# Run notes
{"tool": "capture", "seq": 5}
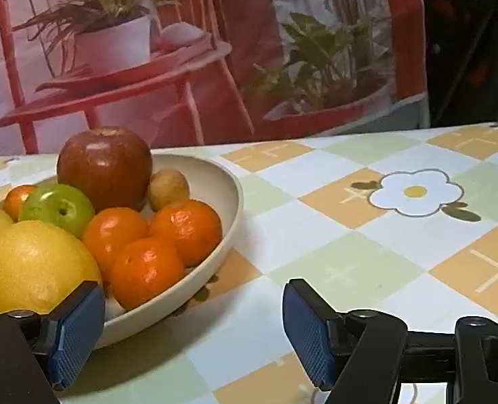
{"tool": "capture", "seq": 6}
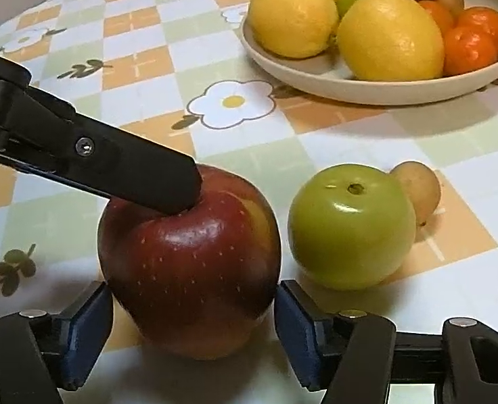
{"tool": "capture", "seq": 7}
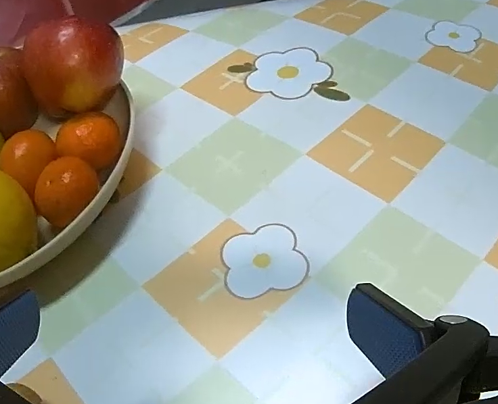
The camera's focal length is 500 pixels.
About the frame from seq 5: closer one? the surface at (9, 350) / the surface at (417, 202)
surface at (9, 350)
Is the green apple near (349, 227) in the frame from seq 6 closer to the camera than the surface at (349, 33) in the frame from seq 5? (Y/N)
Y
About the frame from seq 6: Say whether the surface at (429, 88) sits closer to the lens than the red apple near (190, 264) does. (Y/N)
N
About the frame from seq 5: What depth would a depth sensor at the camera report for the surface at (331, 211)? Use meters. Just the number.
0.290
